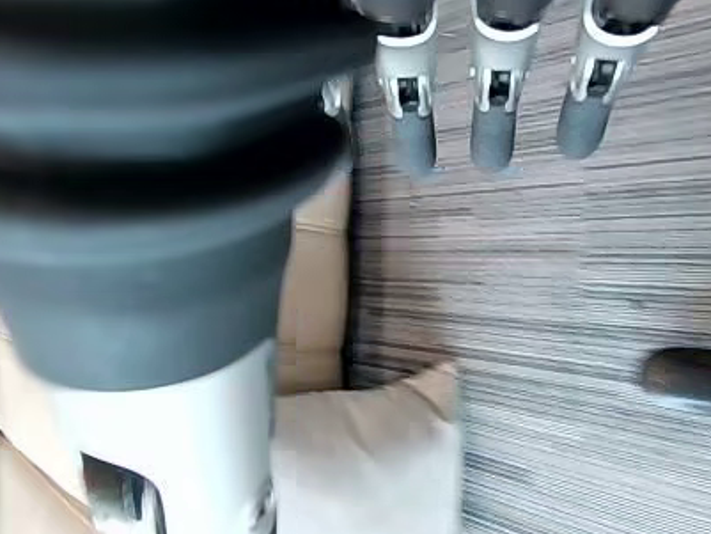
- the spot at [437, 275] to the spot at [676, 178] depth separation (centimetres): 22
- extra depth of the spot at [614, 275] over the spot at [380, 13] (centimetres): 52
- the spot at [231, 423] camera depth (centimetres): 8
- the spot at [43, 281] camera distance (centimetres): 5
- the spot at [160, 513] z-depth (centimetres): 8
